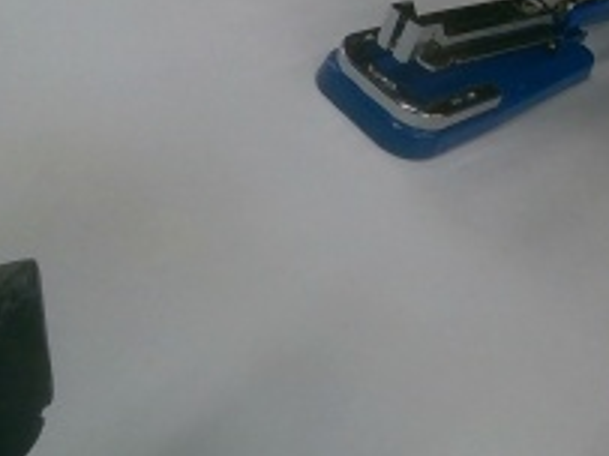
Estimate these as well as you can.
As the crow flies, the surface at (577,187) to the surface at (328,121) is 9.8 centimetres.
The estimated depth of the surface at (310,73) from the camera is 25.7 centimetres.
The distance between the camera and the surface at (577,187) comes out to 25.1 centimetres.
